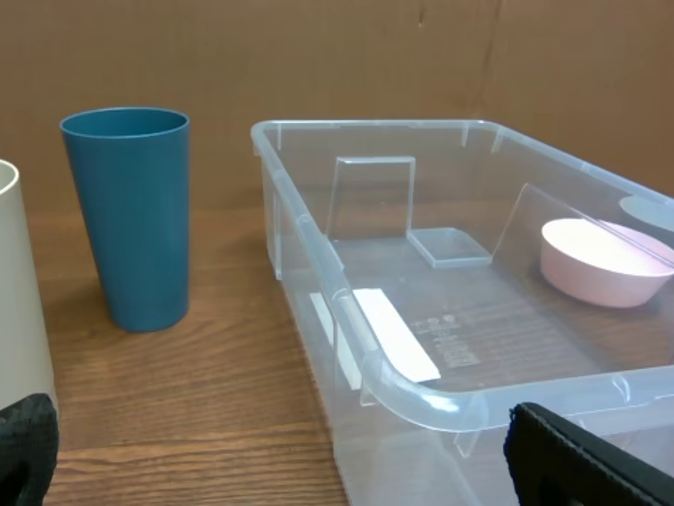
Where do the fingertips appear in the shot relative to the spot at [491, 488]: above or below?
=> above
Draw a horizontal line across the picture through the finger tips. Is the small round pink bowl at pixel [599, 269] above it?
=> yes
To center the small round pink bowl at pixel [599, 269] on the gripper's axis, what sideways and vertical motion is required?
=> right: 10.1 inches and down: 4.0 inches
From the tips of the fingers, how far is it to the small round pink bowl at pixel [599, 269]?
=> 14.8 inches
